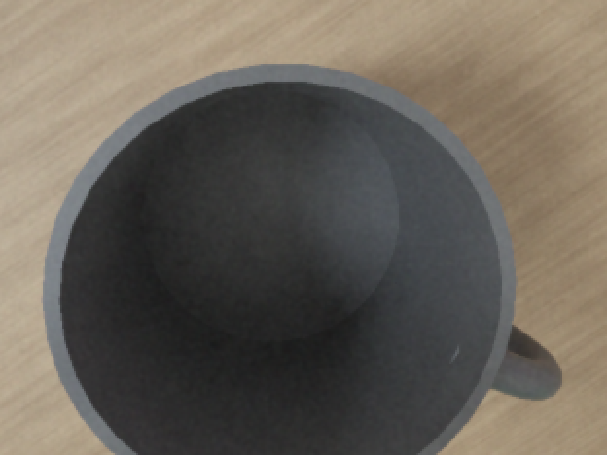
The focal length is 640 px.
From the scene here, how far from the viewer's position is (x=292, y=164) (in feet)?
0.701

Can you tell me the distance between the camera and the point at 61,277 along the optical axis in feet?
0.393

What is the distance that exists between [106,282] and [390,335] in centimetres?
8.1

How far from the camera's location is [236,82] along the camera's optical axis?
0.116 meters

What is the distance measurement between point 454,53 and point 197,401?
138mm

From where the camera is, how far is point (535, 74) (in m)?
0.218

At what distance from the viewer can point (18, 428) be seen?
228mm

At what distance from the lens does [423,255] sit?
187mm

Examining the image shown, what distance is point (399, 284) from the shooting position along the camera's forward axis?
0.203m

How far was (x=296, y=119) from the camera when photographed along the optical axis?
0.693 ft

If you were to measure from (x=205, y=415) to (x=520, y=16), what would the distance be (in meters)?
0.161

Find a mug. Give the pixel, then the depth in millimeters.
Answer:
[285,290], 222 millimeters

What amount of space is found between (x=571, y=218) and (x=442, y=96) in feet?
0.216

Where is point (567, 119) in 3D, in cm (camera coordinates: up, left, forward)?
(3.8, -9.2, 22.2)

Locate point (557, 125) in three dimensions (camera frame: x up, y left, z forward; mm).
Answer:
(36, -89, 222)
